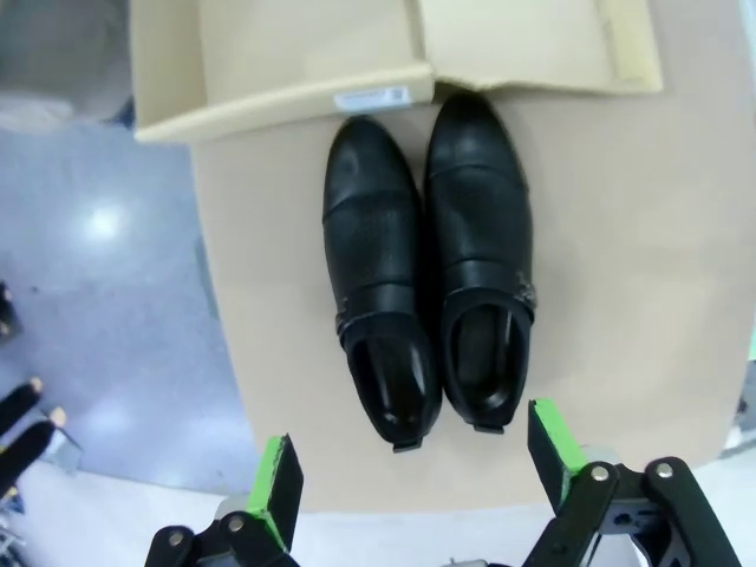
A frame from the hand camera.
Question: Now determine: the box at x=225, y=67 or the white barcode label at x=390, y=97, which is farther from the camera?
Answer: Between the box at x=225, y=67 and the white barcode label at x=390, y=97, the object deeper in the scene is the box.

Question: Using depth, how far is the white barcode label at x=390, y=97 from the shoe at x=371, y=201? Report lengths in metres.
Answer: A string stretched from the white barcode label at x=390, y=97 to the shoe at x=371, y=201 would measure 0.083 m.

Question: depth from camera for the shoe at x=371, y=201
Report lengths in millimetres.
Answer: The distance from the camera to the shoe at x=371, y=201 is 327 mm.

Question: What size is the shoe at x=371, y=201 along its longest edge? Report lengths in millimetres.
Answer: The object referred to as the shoe at x=371, y=201 is roughly 274 mm long.

